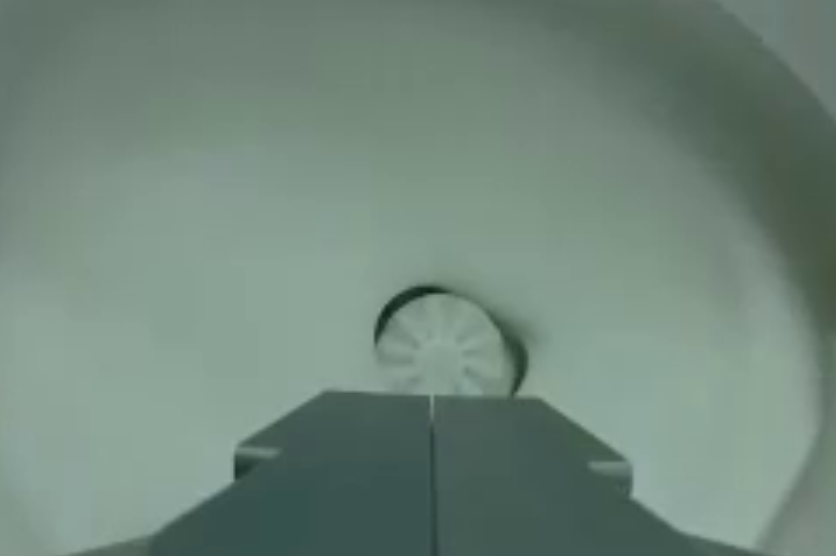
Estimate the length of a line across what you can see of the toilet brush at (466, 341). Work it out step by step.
True size ≈ 9.2 cm
Opposite edges: (376, 336), (522, 345)
Size in the image = √((522 − 376)² + (345 − 336)²) = 146 px
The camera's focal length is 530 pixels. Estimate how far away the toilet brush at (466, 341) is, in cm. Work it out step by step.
Depth = focal length × true size ÷ size in the image = 530 × 9.2 ÷ 146 = 33.4 cm
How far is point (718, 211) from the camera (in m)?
0.22
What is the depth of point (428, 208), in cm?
27.7
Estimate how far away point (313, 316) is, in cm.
28.4
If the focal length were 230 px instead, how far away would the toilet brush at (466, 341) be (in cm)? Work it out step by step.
Depth = focal length × true size ÷ size in the image = 230 × 9.2 ÷ 146 = 14.5 cm
